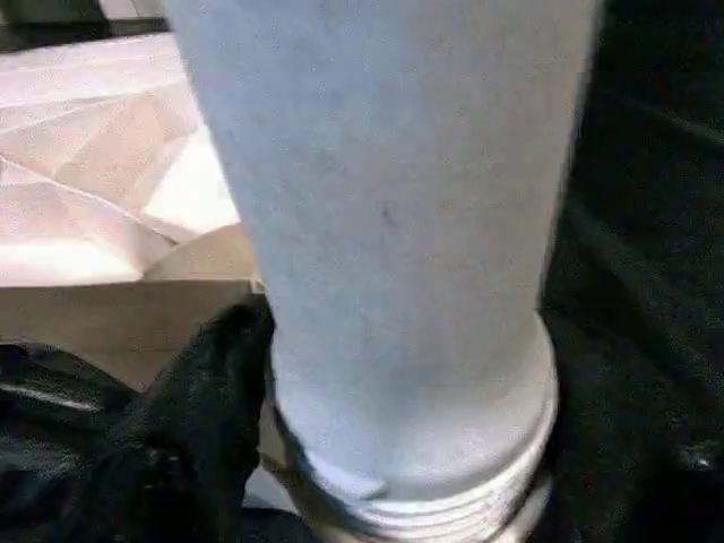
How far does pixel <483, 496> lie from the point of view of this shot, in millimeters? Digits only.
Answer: 74
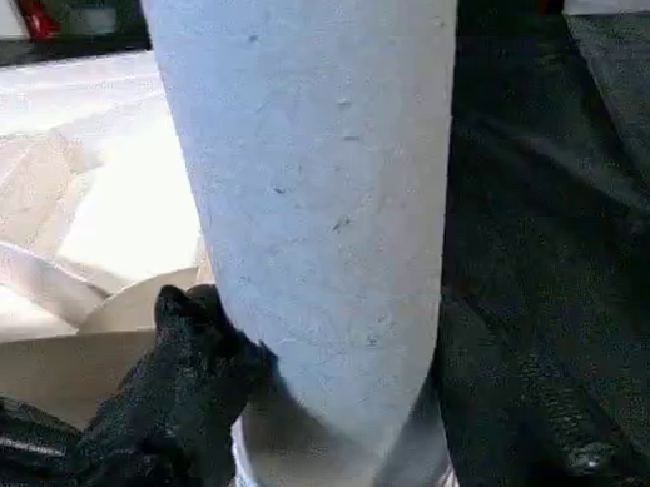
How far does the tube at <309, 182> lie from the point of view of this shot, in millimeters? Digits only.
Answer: 67
